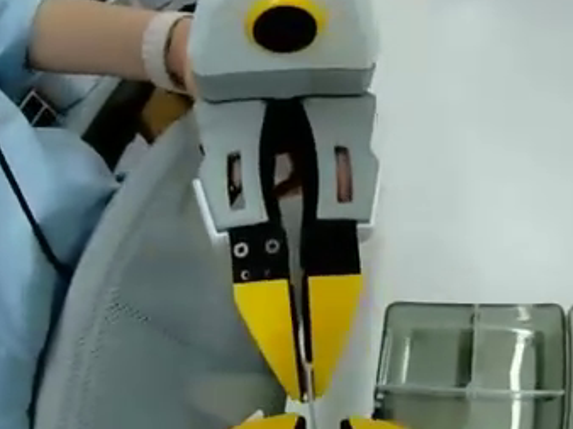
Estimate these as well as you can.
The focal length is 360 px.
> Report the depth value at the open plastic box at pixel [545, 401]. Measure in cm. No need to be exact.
16 cm.
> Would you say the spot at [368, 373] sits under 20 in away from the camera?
Yes.
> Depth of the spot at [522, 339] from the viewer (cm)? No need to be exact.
19 cm.
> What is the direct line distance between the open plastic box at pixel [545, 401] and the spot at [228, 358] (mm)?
247 mm.
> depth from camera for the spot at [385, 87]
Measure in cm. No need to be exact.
40 cm.
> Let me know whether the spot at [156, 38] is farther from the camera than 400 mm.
No.
